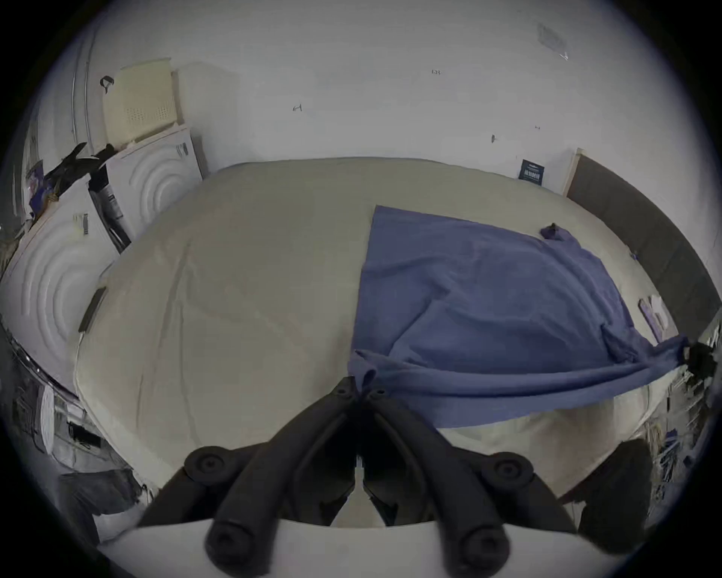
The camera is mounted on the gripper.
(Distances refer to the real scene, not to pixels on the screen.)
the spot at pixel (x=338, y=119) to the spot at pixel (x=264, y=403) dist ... 43 in
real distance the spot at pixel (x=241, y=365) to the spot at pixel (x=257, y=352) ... 1 in
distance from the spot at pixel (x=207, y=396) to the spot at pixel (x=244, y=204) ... 20 in
